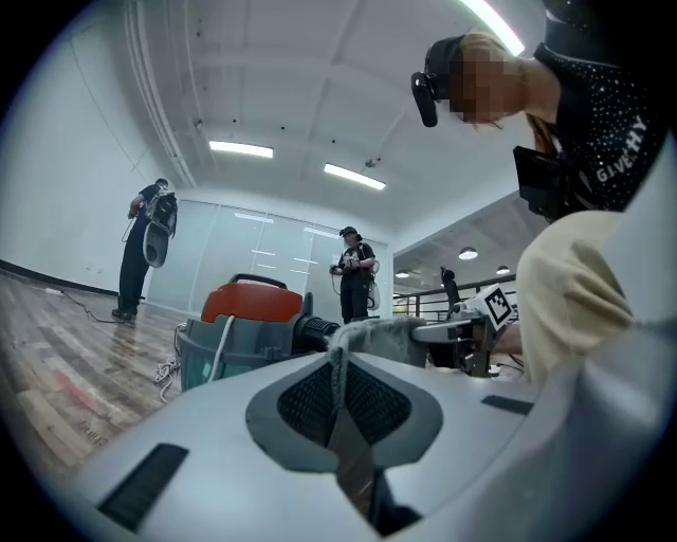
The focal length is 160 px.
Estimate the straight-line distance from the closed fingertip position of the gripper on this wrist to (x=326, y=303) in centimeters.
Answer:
337.4

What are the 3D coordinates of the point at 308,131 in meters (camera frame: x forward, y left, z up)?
(2.639, 0.613, 2.892)

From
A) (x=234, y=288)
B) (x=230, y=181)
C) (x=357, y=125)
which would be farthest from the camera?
(x=230, y=181)

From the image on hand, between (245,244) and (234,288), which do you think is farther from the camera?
(245,244)

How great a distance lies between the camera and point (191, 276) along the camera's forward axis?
8.417ft

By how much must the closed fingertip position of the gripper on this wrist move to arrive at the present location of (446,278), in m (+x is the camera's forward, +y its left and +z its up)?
(1.931, -1.561, -0.051)

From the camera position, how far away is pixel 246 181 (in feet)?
10.968

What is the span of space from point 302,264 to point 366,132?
311.4 centimetres

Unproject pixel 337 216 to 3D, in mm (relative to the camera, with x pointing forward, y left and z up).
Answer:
(3995, 3, 1432)

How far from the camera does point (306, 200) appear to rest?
3793 millimetres

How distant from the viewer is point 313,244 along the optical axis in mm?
3601

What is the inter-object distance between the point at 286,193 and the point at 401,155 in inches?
113.27

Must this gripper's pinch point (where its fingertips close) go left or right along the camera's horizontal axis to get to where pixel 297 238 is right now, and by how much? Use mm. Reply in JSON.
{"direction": "left", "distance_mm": 919}

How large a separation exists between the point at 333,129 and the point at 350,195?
5.840 feet

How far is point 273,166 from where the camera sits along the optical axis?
338.7cm

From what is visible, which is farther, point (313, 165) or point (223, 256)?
point (313, 165)

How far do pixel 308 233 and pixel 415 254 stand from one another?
4.293 meters

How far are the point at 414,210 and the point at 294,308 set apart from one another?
437.7 centimetres

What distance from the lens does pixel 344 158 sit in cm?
324.4

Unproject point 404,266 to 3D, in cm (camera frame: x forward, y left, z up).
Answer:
(655.2, -285.9, 23.6)

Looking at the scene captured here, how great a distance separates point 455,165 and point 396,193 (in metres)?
1.685

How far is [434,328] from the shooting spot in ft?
0.840

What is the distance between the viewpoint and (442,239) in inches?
187.85

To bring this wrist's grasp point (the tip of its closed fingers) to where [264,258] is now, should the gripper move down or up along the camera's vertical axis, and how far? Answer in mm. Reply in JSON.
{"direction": "up", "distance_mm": 325}

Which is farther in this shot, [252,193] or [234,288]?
[252,193]

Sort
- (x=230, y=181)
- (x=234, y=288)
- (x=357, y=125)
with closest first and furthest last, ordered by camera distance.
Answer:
(x=234, y=288) → (x=357, y=125) → (x=230, y=181)

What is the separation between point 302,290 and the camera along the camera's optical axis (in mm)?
3296
